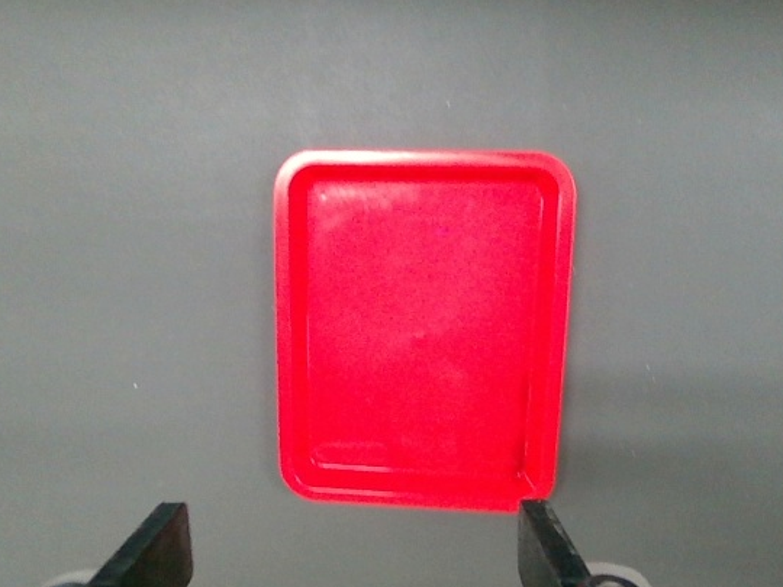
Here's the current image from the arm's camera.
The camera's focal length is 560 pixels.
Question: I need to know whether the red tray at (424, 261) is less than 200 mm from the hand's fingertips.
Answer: no

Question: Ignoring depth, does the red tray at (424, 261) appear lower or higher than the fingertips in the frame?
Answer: higher

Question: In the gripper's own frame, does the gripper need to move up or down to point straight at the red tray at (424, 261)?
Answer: up

